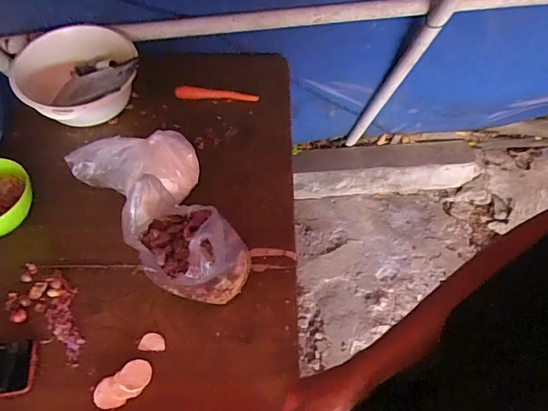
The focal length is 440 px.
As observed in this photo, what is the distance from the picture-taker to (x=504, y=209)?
1734 millimetres

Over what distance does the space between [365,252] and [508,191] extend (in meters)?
0.66

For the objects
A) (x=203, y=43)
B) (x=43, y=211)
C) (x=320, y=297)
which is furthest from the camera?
(x=320, y=297)

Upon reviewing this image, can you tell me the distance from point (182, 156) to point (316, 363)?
36.13 inches

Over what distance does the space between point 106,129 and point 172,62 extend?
0.30m

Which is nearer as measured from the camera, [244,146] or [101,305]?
[101,305]

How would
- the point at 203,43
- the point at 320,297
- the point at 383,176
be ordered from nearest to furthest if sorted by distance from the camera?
the point at 203,43 → the point at 320,297 → the point at 383,176

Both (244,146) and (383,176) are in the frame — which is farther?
(383,176)

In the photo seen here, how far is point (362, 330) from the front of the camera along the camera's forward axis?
57.63 inches

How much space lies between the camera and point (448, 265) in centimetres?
160.6

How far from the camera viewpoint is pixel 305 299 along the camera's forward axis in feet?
4.99

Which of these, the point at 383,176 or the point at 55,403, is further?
the point at 383,176

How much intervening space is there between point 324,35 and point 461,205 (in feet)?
3.44

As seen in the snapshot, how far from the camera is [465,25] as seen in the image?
102.6cm

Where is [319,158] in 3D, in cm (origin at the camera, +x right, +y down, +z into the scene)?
(18.5, -19.0, 178.1)

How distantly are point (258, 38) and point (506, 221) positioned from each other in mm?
1239

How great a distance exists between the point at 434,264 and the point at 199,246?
1.29 meters

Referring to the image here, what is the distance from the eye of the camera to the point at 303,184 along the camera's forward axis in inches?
67.40

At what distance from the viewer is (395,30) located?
105.0 cm

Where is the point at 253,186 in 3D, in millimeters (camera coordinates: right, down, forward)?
(-42, -39, 894)

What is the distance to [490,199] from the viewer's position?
176.7cm

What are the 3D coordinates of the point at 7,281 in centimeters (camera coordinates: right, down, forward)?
(-43.6, 12.5, 71.7)

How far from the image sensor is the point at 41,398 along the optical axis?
1.968 ft
